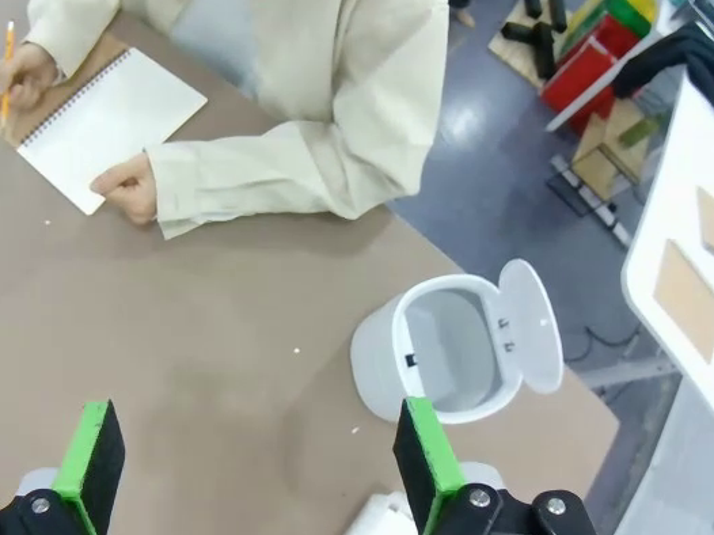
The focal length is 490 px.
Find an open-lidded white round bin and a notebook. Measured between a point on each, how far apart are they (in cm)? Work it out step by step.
Open-lidded white round bin: pixel (456, 342), depth ≈ 51.2 cm
Notebook: pixel (121, 105), depth ≈ 55.9 cm
Difference across the image ≈ 48.7 cm
Depth difference = 55.9 - 51.2 = 4.7 cm
Straight-line distance = sqrt(difference across the image^2 + depth difference^2) = sqrt(48.7^2 + 4.7^2) = 48.9 cm
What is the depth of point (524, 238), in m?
1.683
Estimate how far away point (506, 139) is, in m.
1.777
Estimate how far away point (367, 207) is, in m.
0.554
